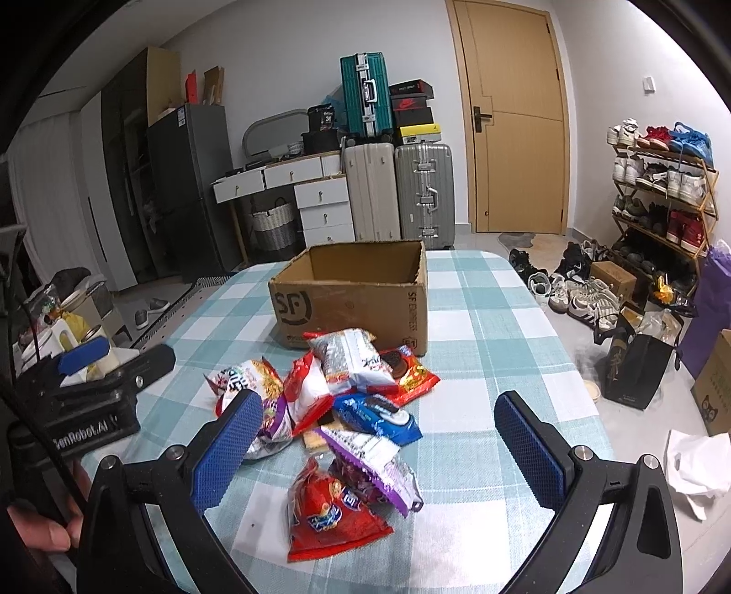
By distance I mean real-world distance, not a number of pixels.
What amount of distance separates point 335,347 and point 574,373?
283 millimetres

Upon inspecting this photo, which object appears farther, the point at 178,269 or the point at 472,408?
the point at 178,269

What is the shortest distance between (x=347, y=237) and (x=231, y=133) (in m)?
1.465

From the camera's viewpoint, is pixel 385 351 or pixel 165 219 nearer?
pixel 385 351

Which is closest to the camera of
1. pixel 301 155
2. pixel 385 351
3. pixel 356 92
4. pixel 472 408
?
pixel 472 408

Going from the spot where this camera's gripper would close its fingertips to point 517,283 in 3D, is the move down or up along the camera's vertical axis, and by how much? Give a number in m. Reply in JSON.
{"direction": "up", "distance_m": 0.098}

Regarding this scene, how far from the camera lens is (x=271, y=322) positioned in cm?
45.8

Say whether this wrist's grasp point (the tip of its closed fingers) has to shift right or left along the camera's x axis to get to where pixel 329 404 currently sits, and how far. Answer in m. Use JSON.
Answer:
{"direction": "left", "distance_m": 0.042}

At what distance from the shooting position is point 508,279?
49.7 cm

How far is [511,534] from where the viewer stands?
0.488ft

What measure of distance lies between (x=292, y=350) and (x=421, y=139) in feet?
5.454

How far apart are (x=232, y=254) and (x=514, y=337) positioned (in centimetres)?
223.1

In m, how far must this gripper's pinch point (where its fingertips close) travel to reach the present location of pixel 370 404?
0.116

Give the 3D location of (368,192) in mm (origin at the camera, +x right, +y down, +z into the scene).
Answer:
(-60, -762, 1603)

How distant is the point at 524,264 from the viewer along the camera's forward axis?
139.9cm

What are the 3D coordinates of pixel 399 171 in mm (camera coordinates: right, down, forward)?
(124, -869, 1519)

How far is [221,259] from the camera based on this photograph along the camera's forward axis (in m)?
1.905

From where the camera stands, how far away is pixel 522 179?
1858 mm

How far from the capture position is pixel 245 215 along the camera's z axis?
1.925m

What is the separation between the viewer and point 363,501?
0.523 feet

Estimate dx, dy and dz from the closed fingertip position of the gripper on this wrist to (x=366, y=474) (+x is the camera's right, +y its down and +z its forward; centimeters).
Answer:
(-0.9, 6.2, 2.7)

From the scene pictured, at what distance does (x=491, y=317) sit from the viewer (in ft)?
1.305

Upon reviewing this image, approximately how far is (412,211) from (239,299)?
133.8 cm

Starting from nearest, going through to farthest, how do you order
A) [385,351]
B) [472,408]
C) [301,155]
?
[472,408], [385,351], [301,155]

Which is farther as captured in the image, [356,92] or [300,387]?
[356,92]

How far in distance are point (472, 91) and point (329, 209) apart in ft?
4.751

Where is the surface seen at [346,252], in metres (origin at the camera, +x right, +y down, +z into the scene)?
(-0.048, -0.096, 0.414)
